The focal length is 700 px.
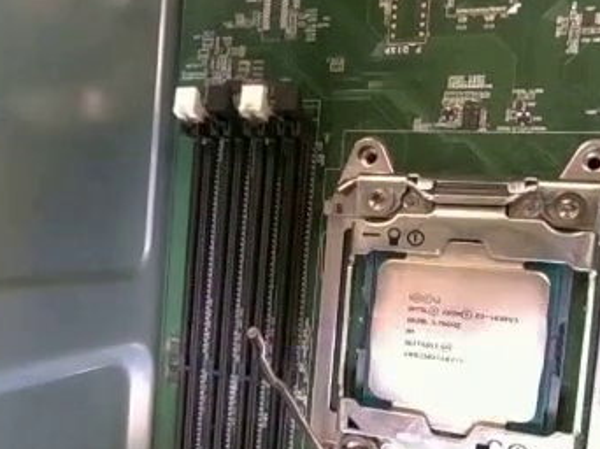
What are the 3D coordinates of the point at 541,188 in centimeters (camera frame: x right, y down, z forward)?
(5.8, -0.8, 18.1)

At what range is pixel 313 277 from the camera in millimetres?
203

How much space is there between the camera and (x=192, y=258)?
0.21m

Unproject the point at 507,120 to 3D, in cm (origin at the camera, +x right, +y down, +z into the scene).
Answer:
(5.2, -2.6, 18.8)

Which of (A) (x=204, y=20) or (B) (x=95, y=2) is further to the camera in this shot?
(A) (x=204, y=20)

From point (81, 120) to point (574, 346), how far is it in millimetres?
138

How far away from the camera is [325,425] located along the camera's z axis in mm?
204

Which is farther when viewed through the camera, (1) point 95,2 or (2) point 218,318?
(2) point 218,318

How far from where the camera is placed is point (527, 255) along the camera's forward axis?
0.18 m

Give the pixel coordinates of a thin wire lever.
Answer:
(285, 391)

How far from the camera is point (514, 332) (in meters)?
0.18

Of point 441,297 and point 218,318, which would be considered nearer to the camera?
point 441,297

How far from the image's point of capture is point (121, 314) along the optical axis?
0.670 ft

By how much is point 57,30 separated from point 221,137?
0.183ft

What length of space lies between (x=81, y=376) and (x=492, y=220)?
119 mm

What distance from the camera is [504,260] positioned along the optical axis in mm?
182

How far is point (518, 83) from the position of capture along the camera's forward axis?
0.19 metres

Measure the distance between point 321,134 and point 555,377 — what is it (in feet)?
0.29

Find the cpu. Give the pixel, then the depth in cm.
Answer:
[460, 337], 18.7 cm
